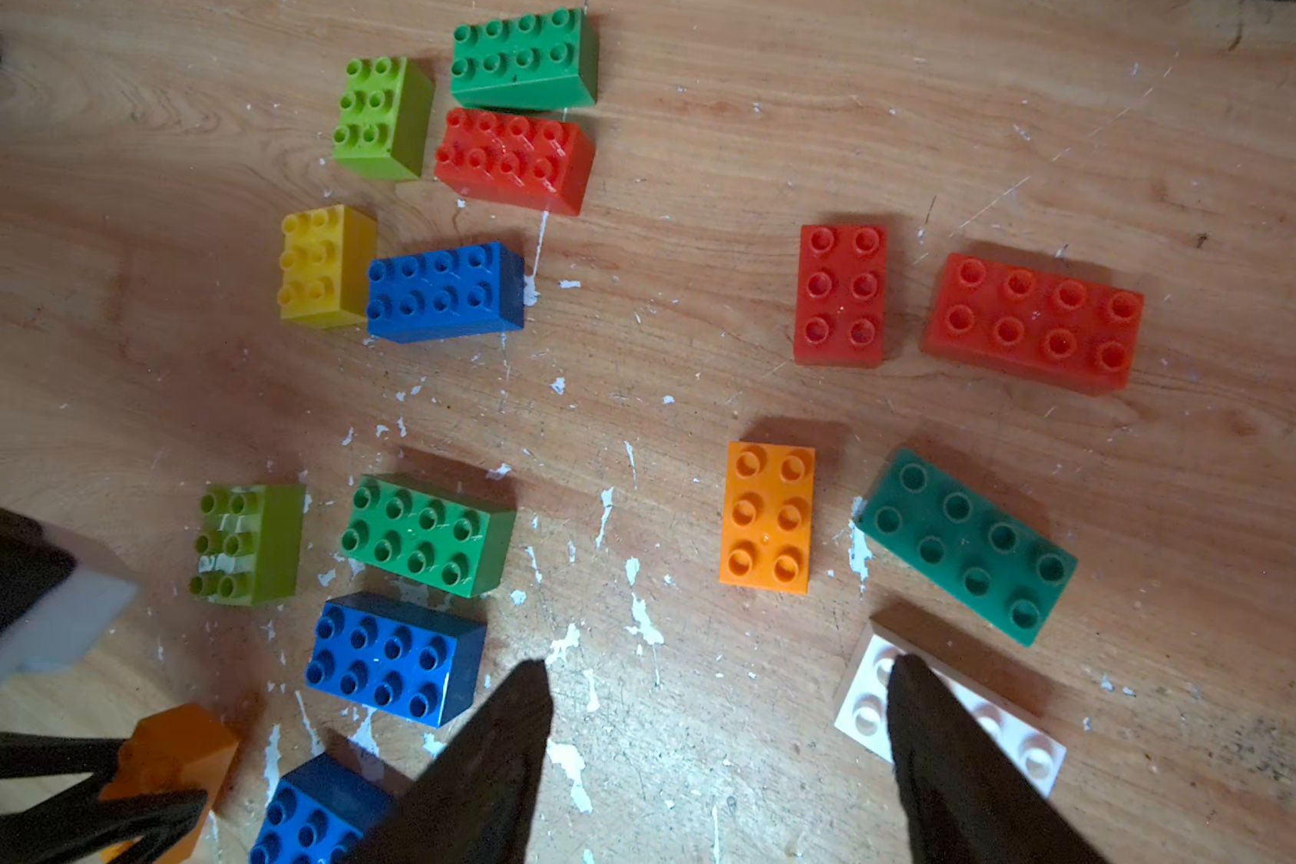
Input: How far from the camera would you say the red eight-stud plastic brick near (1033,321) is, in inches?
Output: 7.0 in.
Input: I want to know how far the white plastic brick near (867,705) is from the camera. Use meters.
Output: 0.168 m.
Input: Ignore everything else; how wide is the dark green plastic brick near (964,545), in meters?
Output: 0.031 m.
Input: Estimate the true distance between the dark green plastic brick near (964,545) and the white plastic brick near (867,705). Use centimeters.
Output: 5.8 cm.
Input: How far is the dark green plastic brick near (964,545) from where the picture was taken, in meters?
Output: 0.171 m.
